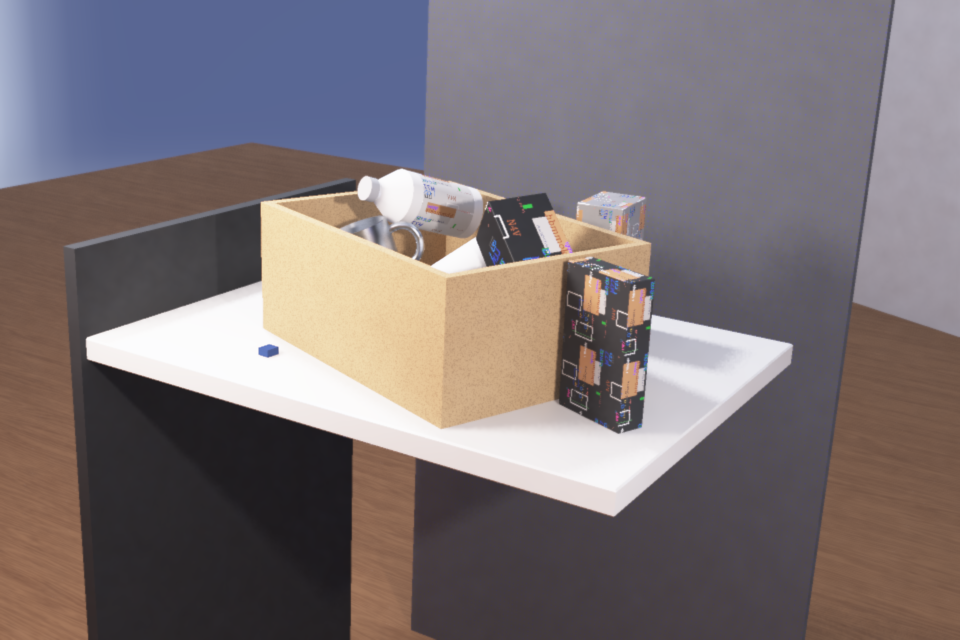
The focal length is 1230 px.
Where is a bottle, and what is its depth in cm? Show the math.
Pixel: (425, 202)
Endpoints: (414, 225), (426, 176)
Size in pixels = √((426 - 414)² + (225 - 176)²) = 50 px
Real size ≈ 6.5 cm
Distance from the camera = focal length × real size / size in pixels = 1230 × 6.5 / 50 = 159.9 cm
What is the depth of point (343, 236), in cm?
142.7
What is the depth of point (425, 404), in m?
1.35
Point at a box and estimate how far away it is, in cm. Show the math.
Pixel: (606, 343)
Endpoints: (598, 423), (612, 264)
Size in pixels = √((612 - 598)² + (423 - 264)²) = 160 px
Real size ≈ 17.7 cm
Distance from the camera = focal length × real size / size in pixels = 1230 × 17.7 / 160 = 136.1 cm
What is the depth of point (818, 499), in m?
1.95
